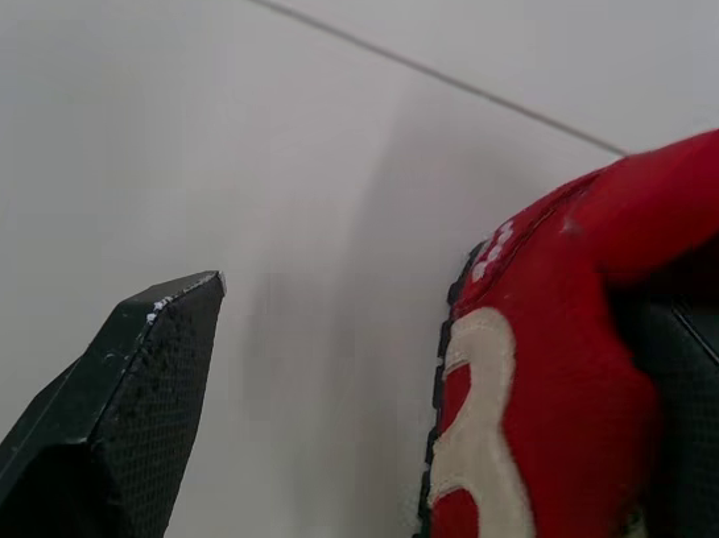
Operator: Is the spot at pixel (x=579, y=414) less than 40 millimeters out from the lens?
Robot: No.
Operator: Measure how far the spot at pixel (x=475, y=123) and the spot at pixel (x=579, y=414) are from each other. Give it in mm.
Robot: Approximately 93 millimeters.
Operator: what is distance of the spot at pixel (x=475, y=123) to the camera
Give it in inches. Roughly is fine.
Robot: Approximately 6 inches.
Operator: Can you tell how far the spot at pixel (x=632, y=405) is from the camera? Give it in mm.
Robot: Approximately 66 millimeters.
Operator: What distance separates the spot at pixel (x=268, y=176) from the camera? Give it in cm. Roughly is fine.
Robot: Approximately 12 centimeters.
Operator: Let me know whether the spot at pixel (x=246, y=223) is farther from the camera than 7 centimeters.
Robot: Yes.
